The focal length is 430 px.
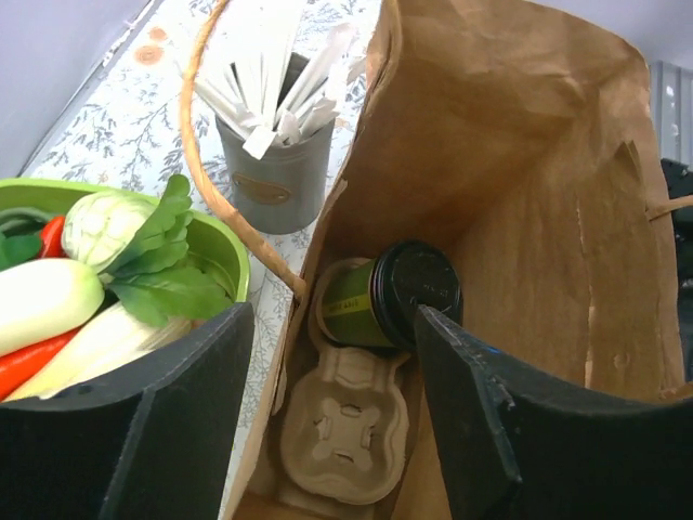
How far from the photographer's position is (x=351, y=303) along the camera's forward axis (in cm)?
37.1

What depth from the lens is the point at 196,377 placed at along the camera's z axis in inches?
3.69

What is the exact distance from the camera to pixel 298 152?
0.348 meters

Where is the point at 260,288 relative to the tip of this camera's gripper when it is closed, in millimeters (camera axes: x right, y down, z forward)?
(-81, 8, 302)

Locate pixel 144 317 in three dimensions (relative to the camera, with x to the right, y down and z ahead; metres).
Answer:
(-0.141, 0.039, 0.307)

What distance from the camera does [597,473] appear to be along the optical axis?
0.053 m

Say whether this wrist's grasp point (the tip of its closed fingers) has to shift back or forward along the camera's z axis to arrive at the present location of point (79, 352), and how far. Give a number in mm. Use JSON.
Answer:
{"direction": "forward", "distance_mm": 158}

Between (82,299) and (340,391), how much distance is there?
0.740ft

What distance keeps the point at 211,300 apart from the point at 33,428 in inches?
11.67

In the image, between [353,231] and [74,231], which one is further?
[353,231]

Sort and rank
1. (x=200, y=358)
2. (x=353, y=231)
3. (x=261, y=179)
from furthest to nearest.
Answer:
(x=353, y=231), (x=261, y=179), (x=200, y=358)

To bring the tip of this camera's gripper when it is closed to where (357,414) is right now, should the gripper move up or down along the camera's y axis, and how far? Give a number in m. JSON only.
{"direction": "down", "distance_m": 0.119}

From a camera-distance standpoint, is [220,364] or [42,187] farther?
[42,187]

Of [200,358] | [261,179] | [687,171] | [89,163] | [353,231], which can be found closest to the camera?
[200,358]

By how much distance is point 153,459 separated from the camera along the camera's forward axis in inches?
2.84

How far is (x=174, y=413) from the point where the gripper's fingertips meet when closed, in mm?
75

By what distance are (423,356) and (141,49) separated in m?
0.599

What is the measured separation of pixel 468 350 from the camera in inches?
3.94

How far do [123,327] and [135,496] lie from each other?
10.79 inches

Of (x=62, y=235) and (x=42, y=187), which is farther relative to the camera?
(x=42, y=187)

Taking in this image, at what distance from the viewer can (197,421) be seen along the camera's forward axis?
0.094 meters

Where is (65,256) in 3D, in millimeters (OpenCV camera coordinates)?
(-235, -7, 362)

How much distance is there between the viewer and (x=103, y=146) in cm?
49.6

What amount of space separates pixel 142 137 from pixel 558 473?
551mm

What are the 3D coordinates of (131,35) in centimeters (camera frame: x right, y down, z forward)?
(-27.8, -30.8, 56.5)

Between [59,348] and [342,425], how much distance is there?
23.8cm

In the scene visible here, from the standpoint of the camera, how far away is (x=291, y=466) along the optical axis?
1.195 ft
